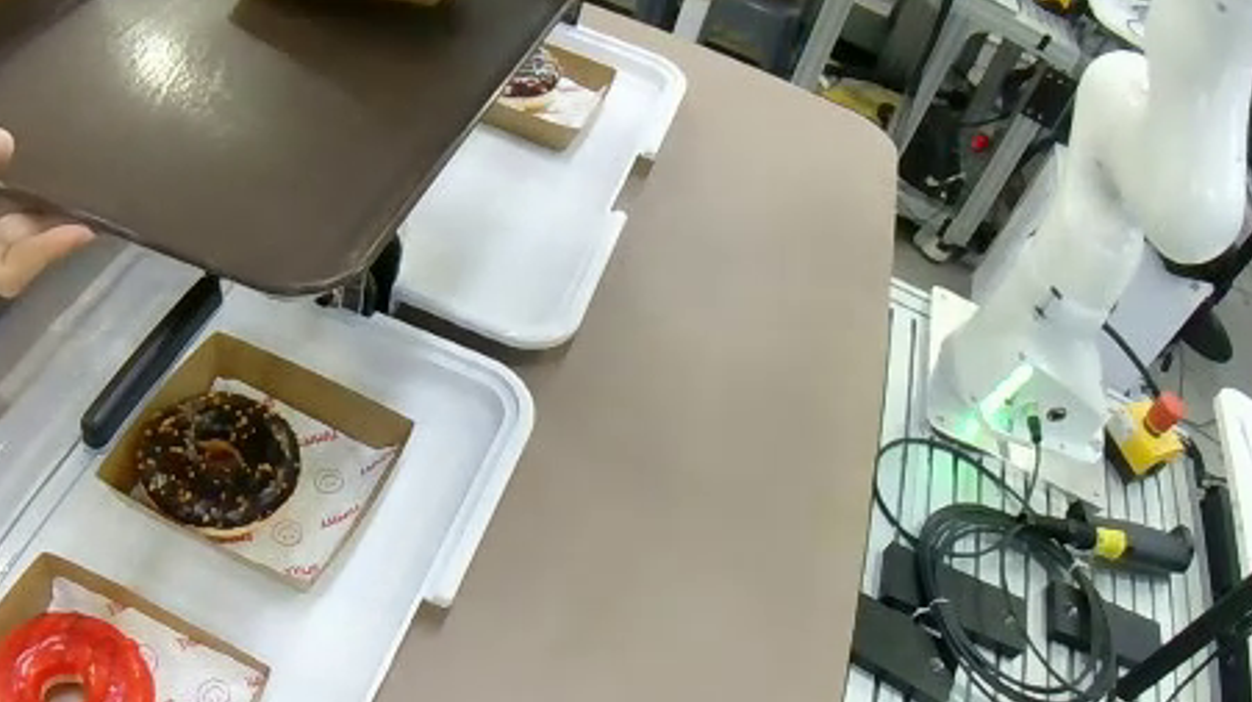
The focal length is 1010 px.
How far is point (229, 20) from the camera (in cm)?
51.7
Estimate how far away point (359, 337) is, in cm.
64.8
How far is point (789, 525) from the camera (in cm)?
65.9
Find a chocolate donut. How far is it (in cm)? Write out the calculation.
Location: (217, 461)
Opposite edges: (141, 488), (294, 437)
Size in the image = √((294 - 141)² + (488 - 437)²) = 161 px
Physical size ≈ 9.4 cm
Distance from the camera = focal length × physical size / size in the image = 1010 × 9.4 / 161 = 59.0 cm
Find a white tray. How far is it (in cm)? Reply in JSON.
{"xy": [509, 242], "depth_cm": 75.2}
